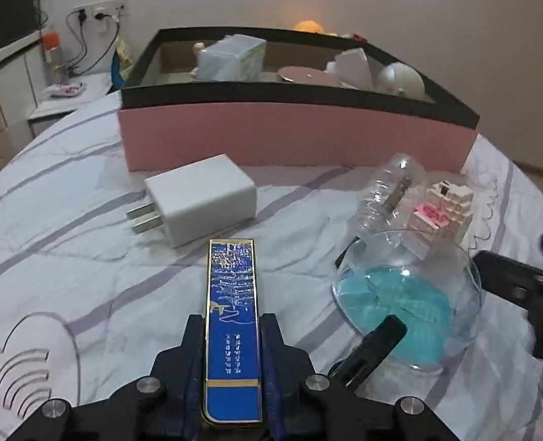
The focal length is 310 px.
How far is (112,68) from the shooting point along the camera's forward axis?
0.96m

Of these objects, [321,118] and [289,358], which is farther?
[321,118]

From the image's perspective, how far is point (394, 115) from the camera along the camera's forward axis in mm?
196

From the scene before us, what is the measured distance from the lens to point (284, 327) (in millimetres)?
120

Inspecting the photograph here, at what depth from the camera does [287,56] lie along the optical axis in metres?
0.36

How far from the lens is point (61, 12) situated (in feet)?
2.83

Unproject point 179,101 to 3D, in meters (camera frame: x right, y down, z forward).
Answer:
(-0.051, -0.069, 0.165)

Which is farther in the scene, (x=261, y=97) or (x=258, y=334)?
(x=261, y=97)

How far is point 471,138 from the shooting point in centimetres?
22.0

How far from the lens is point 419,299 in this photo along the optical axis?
0.449 ft

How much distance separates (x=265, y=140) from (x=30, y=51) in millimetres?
1187

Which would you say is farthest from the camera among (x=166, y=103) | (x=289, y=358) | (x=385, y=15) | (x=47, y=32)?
(x=385, y=15)

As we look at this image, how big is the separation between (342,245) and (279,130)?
0.08 metres

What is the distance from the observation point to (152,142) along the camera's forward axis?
17.7cm

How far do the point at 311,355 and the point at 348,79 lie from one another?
0.873 feet

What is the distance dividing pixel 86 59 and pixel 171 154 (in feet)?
4.21

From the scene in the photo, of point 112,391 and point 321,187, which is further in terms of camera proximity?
point 321,187

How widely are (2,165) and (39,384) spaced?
1.09 meters

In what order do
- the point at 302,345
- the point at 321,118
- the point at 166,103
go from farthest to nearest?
the point at 321,118 → the point at 166,103 → the point at 302,345

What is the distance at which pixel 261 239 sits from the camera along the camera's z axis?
0.15m

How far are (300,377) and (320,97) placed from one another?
0.519 ft

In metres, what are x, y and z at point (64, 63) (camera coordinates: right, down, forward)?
(-0.831, -0.686, 0.988)

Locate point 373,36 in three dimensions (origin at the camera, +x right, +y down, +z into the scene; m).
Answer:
(0.506, -0.869, 1.254)
